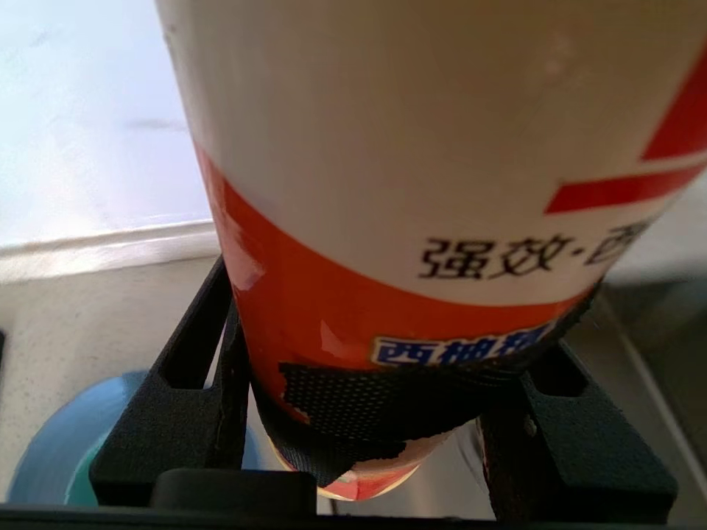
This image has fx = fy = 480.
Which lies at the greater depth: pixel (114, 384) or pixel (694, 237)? pixel (694, 237)
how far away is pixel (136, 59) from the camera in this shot 31.3 cm
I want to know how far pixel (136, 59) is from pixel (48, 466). 31.7 cm
